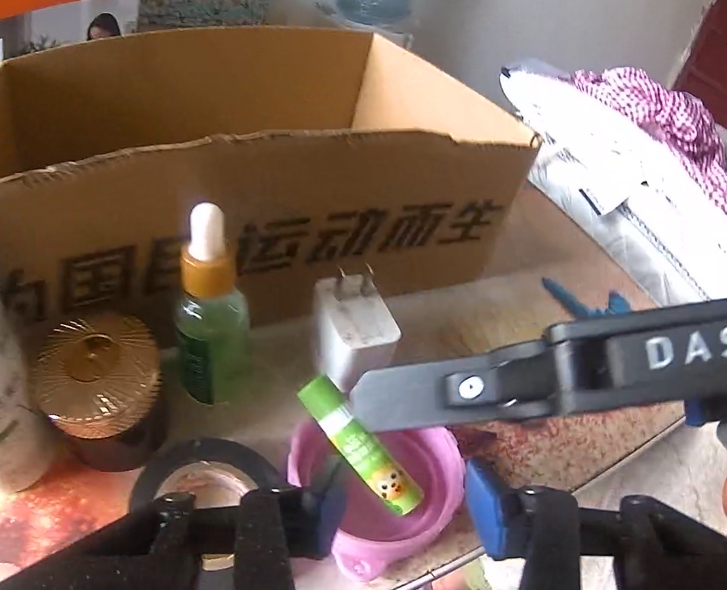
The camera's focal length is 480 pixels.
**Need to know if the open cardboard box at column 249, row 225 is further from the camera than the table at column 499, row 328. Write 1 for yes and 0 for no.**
0

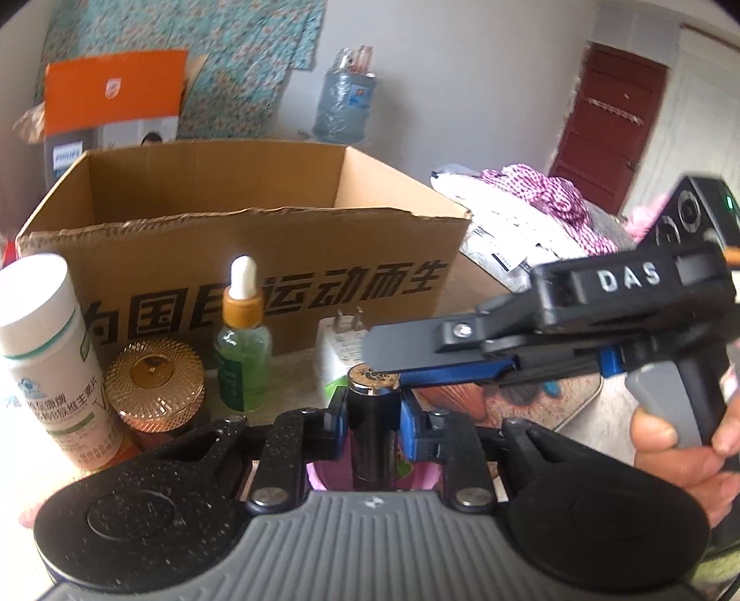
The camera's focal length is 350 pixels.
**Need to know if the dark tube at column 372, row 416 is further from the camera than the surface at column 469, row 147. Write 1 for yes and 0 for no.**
0

